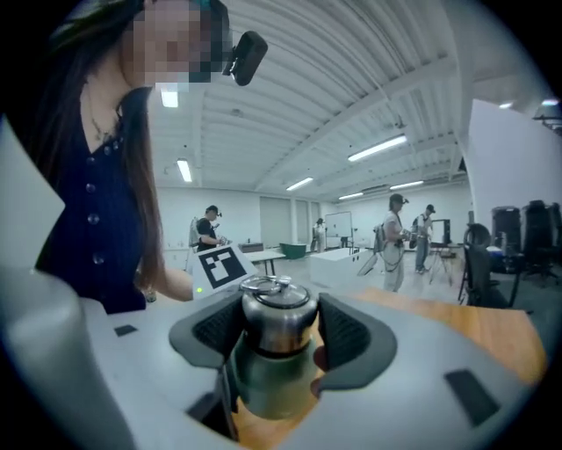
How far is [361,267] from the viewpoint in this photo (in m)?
2.884

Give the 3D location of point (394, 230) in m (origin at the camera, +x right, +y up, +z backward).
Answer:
(1.303, -0.038, -1.262)

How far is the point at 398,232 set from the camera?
124.7 centimetres

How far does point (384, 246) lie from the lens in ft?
4.652

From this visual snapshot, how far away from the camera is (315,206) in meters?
5.624

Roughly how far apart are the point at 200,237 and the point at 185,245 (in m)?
2.658

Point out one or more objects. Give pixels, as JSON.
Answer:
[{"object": "steel lid", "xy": [276, 315]}]

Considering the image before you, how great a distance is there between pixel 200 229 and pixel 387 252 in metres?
2.351

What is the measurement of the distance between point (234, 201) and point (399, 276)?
15.259ft

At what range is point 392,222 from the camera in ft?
4.193

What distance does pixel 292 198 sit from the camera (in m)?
5.268

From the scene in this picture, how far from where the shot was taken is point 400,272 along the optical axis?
1315 mm

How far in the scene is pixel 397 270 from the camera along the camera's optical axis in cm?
132.0

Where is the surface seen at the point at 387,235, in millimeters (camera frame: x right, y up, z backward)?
(1259, -91, -1334)
